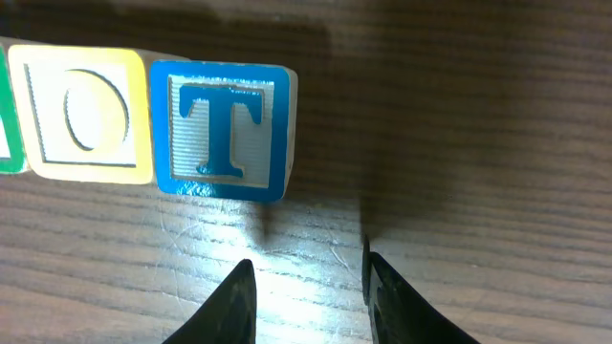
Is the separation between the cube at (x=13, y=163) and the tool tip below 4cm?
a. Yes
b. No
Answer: b
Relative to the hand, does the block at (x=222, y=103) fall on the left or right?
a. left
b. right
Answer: a
